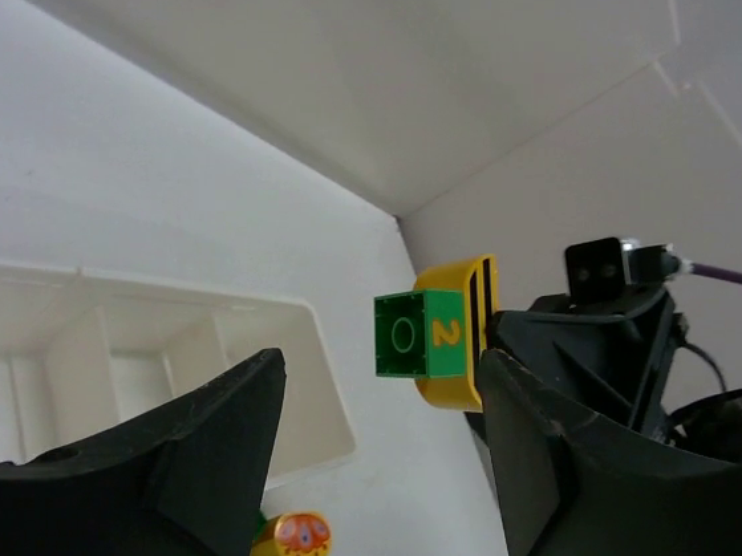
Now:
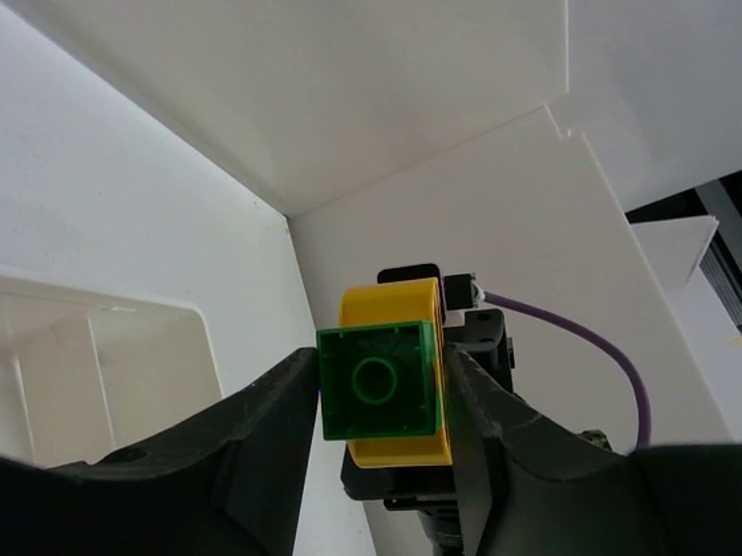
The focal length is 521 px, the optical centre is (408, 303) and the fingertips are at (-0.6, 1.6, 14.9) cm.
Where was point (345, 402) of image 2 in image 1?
[387, 350]
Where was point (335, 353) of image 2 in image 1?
[384, 314]
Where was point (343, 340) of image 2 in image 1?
[387, 304]
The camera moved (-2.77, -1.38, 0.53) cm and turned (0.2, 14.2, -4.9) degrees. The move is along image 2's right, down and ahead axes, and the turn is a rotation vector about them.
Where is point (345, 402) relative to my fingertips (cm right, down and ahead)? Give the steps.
In image 1: (387, 350)
Lens distortion: small
With the camera's turn undone = (387, 350) rotated by (-0.2, -14.2, 4.9) degrees = (249, 346)
Disparity in x = 249 − 345 = -96 px
Pixels from centre = 249 − 408 = -159 px
Depth = (focal length × move right − pixels from centre × move ahead) ÷ disparity = (521 × (-2.77) − (-159) × 0.53) ÷ (-96) = (-1443.17 − (-84.27)) ÷ (-96) = -1358.9 ÷ (-96) = 14.2 cm
Right of the camera = (x − centre x) × depth ÷ focal length = (345 − 408) × 14.2 ÷ 521 = -1.7 cm
Down from the camera = (y − centre y) × depth ÷ focal length = (402 − 303) × 14.2 ÷ 521 = 2.7 cm
From the fingertips = (right, down, depth) − fingertips = (-1.7, 2.7, 14.2) − (-0.6, 1.6, 14.9) = (-1.1, 1.1, -0.7) cm
Would closing now pinch that exact spot? yes
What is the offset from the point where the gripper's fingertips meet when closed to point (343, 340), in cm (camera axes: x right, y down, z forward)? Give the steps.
In image 1: (387, 304)
Lens distortion: small
With the camera's turn undone = (387, 304) rotated by (-0.2, -14.2, 4.9) degrees = (254, 298)
Disparity in x = 254 − 343 = -89 px
Pixels from centre = 254 − 408 = -154 px
Depth = (focal length × move right − pixels from centre × move ahead) ÷ disparity = (521 × (-2.77) − (-154) × 0.53) ÷ (-89) = (-1443.17 − (-81.62)) ÷ (-89) = -1361.55 ÷ (-89) = 15.3 cm
Right of the camera = (x − centre x) × depth ÷ focal length = (343 − 408) × 15.3 ÷ 521 = -1.9 cm
Down from the camera = (y − centre y) × depth ÷ focal length = (340 − 303) × 15.3 ÷ 521 = 1.1 cm
From the fingertips = (right, down, depth) − fingertips = (-1.9, 1.1, 15.3) − (-0.6, 1.6, 14.9) = (-1.3, -0.5, 0.4) cm
Would closing now pinch that exact spot? maybe
